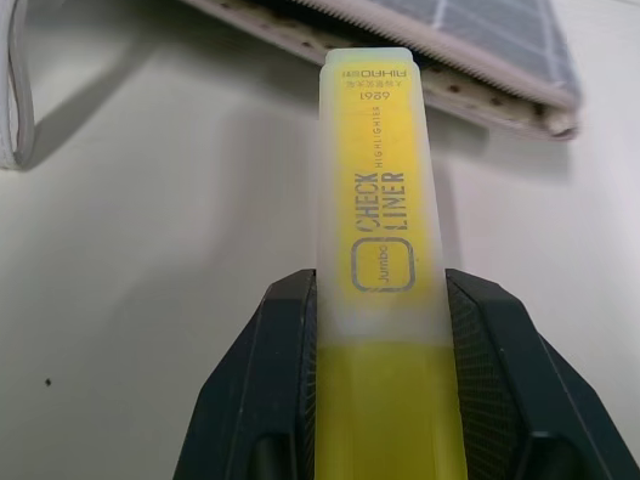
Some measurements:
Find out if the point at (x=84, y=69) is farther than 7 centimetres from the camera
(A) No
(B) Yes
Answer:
B
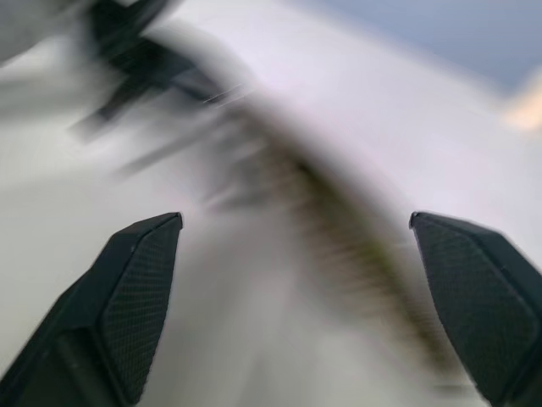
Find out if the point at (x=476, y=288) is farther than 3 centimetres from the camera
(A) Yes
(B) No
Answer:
A
